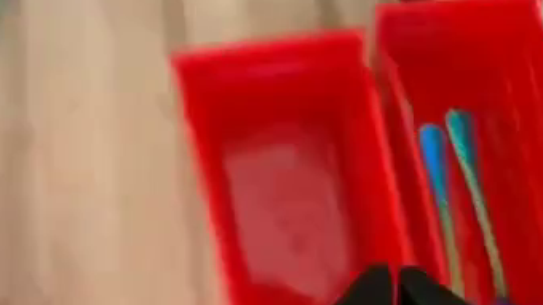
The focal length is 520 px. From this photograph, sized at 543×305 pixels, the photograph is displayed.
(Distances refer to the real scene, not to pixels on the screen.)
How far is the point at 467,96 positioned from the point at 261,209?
0.169 m

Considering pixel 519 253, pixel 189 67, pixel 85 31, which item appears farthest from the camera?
pixel 85 31

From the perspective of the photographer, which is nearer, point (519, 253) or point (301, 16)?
point (519, 253)

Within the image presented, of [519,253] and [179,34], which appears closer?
[519,253]

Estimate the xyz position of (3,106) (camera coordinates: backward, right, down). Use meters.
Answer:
(-0.375, -0.174, -0.029)

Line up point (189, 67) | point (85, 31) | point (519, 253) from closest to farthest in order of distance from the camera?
point (189, 67) < point (519, 253) < point (85, 31)

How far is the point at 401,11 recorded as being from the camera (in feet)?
0.981

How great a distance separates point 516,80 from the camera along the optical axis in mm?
333

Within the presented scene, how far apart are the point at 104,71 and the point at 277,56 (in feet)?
0.490

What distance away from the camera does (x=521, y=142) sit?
1.092ft

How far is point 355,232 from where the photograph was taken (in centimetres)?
33.7

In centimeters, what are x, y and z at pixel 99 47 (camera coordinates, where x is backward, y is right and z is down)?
(-38.6, -11.6, -7.2)

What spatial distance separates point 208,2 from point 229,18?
1.9 centimetres

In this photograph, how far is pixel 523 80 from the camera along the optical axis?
32.6 cm

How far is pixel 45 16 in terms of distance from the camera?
39.1 centimetres

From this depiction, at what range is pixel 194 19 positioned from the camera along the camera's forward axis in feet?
1.286

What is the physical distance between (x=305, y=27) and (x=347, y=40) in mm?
115

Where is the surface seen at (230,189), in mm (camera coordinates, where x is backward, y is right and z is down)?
(-346, -26, 24)

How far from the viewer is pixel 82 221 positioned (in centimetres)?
35.5

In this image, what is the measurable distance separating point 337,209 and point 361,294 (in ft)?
0.854

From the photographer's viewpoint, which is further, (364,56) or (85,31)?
(85,31)

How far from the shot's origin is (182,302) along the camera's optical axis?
0.341 m

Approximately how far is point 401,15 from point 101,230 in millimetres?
232
